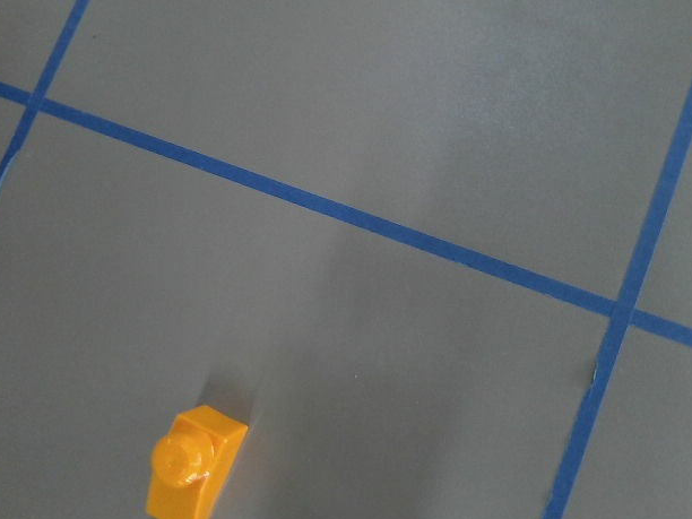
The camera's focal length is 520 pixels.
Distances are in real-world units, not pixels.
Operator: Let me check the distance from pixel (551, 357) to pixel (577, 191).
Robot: 3.9 inches
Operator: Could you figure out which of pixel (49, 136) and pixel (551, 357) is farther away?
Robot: Pixel (49, 136)
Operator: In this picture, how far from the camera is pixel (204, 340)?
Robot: 12.8 inches
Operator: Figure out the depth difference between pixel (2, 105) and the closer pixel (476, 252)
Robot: 2.2 inches
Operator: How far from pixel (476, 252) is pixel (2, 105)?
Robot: 13.3 inches
